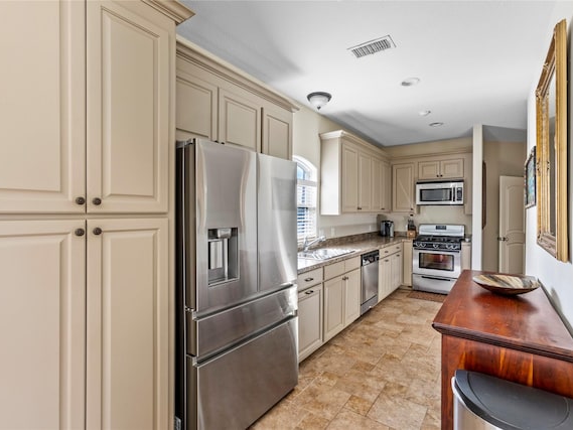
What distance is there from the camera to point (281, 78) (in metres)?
2.93

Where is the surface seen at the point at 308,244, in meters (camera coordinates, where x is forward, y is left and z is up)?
(3.78, -0.28, -0.37)

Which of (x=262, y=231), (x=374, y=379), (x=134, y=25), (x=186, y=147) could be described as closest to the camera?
(x=134, y=25)

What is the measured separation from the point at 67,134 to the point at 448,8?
2.25 metres

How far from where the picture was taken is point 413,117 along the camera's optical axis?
411 cm

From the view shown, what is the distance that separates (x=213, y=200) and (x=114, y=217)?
1.66ft

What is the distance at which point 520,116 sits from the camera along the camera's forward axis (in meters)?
3.92

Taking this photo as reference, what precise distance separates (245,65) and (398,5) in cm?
137

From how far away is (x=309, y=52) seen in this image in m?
2.44

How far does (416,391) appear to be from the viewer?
234 centimetres

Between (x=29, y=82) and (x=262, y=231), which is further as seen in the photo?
(x=262, y=231)

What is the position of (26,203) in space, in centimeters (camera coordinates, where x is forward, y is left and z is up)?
(112, 93, 4)

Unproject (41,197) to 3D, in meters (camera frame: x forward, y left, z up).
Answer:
(1.15, 0.90, 0.06)

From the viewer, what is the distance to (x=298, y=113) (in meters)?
3.69

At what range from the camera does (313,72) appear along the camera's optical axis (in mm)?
2796

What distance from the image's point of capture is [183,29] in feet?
7.28

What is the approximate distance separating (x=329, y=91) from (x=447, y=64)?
3.74ft

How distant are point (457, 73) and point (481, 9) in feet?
3.17

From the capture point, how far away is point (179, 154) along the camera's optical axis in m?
1.71

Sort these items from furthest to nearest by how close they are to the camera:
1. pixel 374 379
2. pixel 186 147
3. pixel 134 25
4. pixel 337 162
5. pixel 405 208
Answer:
pixel 405 208
pixel 337 162
pixel 374 379
pixel 186 147
pixel 134 25

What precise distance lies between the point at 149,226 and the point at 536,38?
9.63 feet

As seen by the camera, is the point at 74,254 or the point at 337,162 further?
the point at 337,162

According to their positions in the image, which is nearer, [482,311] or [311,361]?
[482,311]
